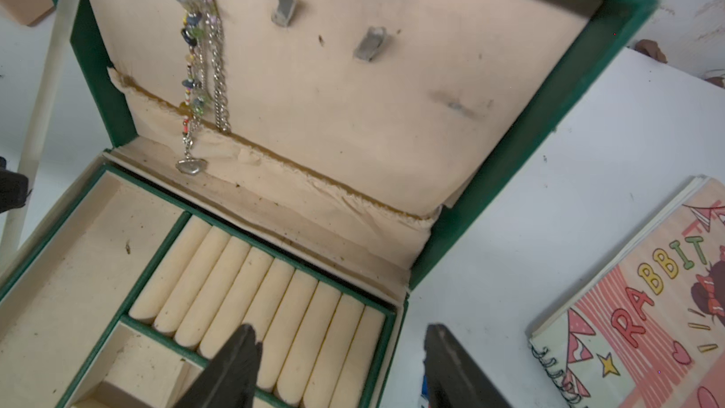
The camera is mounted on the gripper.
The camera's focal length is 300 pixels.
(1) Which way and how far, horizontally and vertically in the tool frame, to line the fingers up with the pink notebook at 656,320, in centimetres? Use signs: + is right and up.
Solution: (26.7, -13.1)
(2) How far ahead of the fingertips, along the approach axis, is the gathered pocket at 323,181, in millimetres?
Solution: 97
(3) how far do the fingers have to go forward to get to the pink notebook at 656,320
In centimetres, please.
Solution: 11.1
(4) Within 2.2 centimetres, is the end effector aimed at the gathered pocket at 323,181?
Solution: yep
